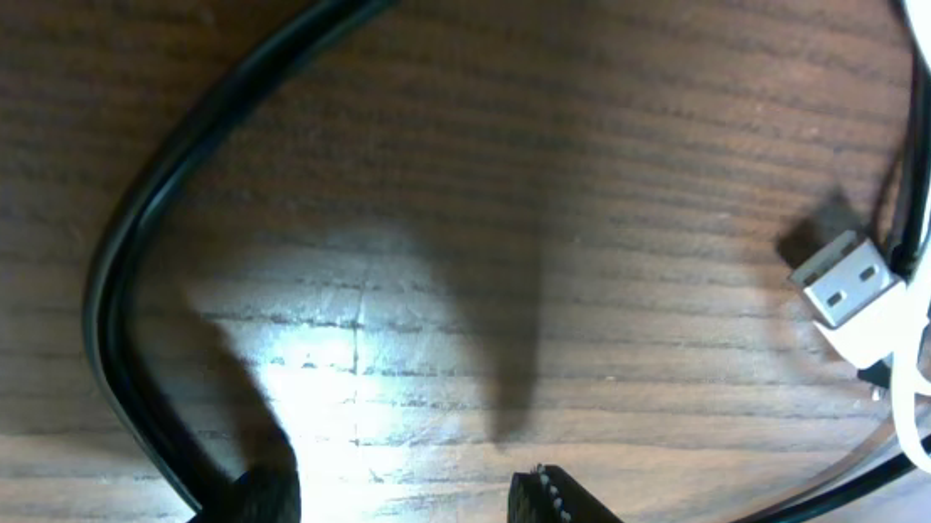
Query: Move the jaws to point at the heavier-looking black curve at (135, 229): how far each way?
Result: left 0.032 m and up 0.051 m
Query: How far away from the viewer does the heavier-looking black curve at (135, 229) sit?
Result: 0.066 m
